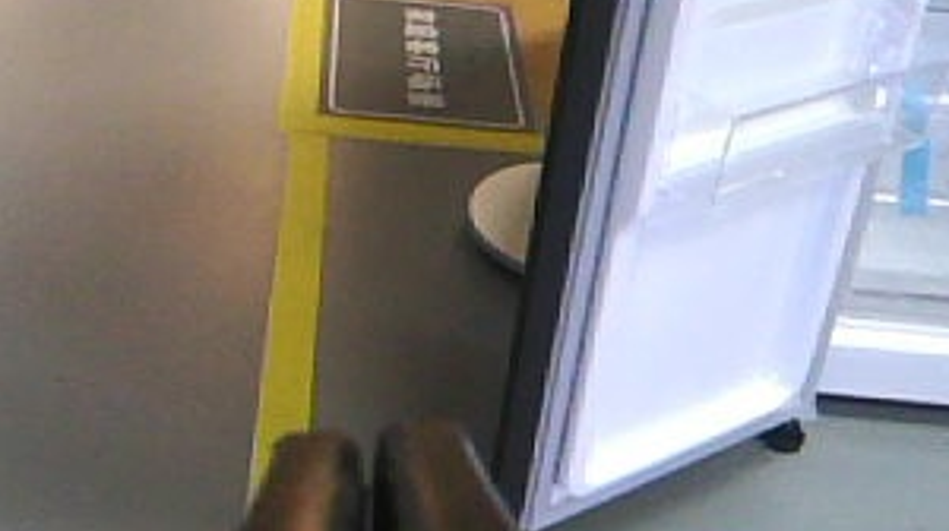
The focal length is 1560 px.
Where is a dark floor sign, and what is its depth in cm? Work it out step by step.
Pixel: (415, 61)
Endpoints: (326, 51), (518, 68)
Size in pixels = √((518 − 326)² + (68 − 51)²) = 193 px
Real size ≈ 29.0 cm
Depth = focal length × real size ÷ size in pixels = 1560 × 29.0 ÷ 193 = 234.4 cm
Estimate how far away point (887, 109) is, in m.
1.36
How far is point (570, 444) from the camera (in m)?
1.33
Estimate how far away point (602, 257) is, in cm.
123.7
